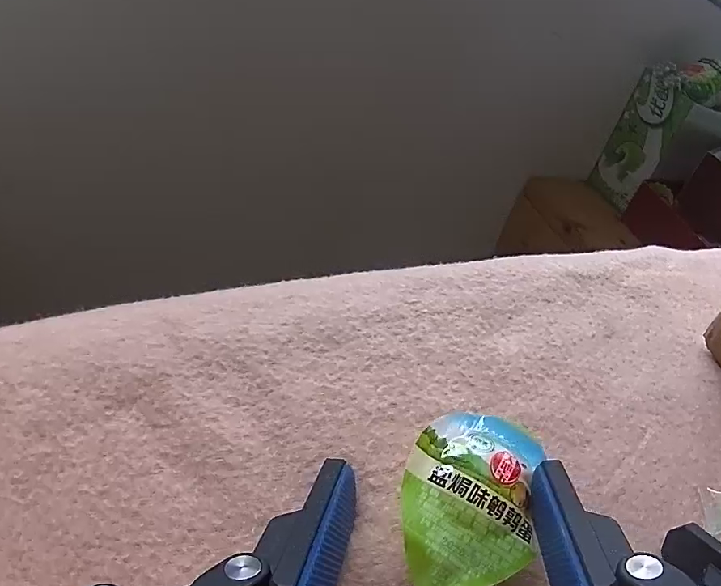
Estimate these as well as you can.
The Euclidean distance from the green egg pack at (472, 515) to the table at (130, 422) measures 9 cm.
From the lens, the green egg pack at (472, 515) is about 10 cm away.
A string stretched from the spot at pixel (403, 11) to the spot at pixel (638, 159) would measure 47 cm.
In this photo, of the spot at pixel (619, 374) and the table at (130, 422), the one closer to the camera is the table at (130, 422).
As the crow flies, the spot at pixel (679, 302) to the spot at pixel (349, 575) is 20 cm.
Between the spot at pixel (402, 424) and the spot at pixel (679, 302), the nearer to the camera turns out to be the spot at pixel (402, 424).
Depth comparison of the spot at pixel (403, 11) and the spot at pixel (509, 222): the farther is the spot at pixel (509, 222).
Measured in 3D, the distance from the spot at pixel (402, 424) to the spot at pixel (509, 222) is 76 cm.
